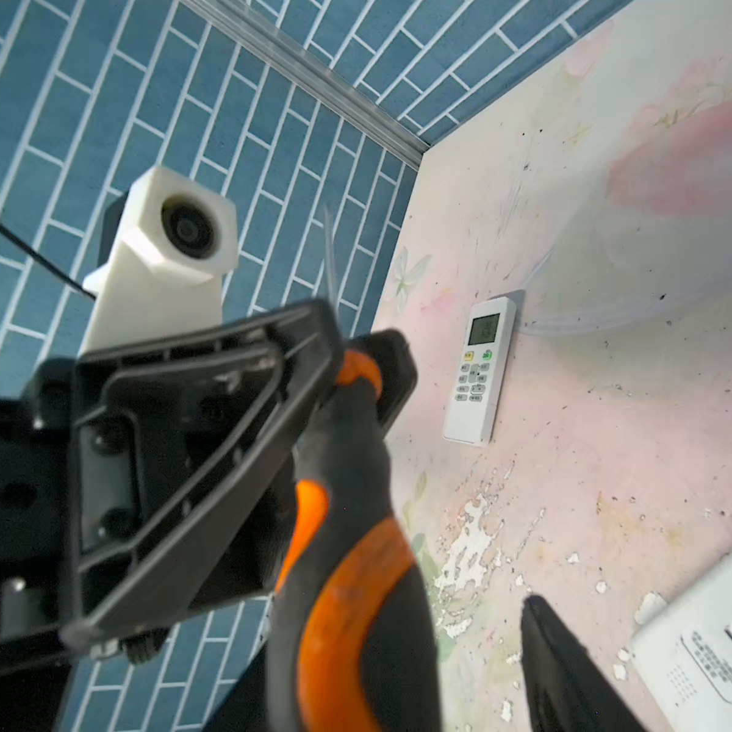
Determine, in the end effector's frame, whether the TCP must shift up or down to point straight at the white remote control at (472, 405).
down
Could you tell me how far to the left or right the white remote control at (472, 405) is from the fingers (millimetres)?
right by 60 mm
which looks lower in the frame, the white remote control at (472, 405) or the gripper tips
the gripper tips
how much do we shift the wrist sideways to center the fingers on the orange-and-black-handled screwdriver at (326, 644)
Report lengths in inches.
left by 0.5 in
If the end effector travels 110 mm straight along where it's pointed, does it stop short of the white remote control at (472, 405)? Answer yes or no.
yes
